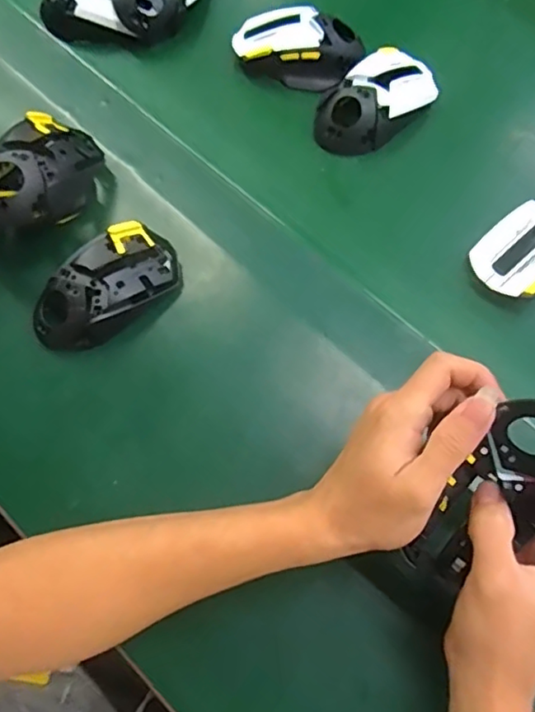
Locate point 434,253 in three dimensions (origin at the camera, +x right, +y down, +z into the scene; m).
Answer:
(0.134, -0.083, 0.474)

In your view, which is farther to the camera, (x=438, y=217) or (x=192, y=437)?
(x=438, y=217)

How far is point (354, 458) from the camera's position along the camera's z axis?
32.6cm

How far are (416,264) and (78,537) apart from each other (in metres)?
0.317

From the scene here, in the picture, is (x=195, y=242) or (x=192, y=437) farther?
(x=195, y=242)

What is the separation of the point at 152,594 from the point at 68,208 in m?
0.304

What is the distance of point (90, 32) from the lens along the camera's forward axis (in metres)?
0.567

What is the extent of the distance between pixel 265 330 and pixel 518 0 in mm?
430

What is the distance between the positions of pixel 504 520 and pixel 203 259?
291 millimetres

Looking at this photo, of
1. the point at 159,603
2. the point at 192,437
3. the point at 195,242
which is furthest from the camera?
the point at 195,242

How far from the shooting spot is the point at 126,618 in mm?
340

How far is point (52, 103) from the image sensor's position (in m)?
0.533

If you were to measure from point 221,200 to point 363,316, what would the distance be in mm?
154

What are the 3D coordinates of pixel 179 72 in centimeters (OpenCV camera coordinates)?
(-8.4, -27.0, 56.3)

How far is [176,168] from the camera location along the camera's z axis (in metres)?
0.505

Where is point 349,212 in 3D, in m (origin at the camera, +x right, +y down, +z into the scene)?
(0.068, -0.120, 0.490)

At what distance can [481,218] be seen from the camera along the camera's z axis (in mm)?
486

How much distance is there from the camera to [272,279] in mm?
469

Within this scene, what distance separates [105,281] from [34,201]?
7.8 cm

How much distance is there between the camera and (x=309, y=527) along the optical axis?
1.074 ft

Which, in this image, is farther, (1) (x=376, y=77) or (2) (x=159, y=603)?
(1) (x=376, y=77)

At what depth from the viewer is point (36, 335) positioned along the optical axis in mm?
453

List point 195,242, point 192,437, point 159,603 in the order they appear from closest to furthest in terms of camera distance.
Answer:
1. point 159,603
2. point 192,437
3. point 195,242
